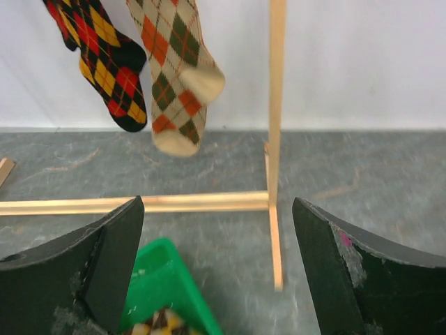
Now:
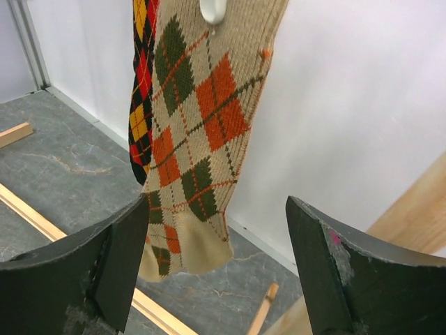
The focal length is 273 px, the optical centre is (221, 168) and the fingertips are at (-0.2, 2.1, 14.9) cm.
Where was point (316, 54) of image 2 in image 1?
out of view
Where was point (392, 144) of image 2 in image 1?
out of view
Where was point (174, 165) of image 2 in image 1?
[161, 39]
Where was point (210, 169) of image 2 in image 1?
[181, 18]
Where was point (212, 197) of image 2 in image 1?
[192, 37]
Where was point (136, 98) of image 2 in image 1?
[90, 57]
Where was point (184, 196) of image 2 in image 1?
[178, 55]
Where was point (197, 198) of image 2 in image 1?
[185, 47]
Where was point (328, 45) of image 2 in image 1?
out of view
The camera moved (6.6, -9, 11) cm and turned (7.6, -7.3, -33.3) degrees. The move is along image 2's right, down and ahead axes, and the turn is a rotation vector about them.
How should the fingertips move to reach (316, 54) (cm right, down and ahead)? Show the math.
Match in image 1: out of view, so can't triangulate
Depth ~ 30.3 cm
Right of the camera = (x - centre x) * depth / focal length = (316 - 221) * 30.3 / 273 = 10.5 cm
Down from the camera = (y - centre y) * depth / focal length = (54 - 168) * 30.3 / 273 = -12.7 cm
Offset = (right, down, depth) - fingertips = (10.5, -12.7, 30.3) - (-0.2, 2.1, 14.9) = (10.7, -14.8, 15.4) cm
Would the fingertips close on that exact spot? no
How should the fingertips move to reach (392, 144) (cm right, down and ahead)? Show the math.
Match in image 1: out of view, so can't triangulate
Depth ~ 30.1 cm
Right of the camera ~ 19.1 cm
Down from the camera ~ -2.6 cm
Offset = (right, down, depth) - fingertips = (19.1, -2.6, 30.1) - (-0.2, 2.1, 14.9) = (19.3, -4.7, 15.2) cm
Would the fingertips close on that exact spot? no
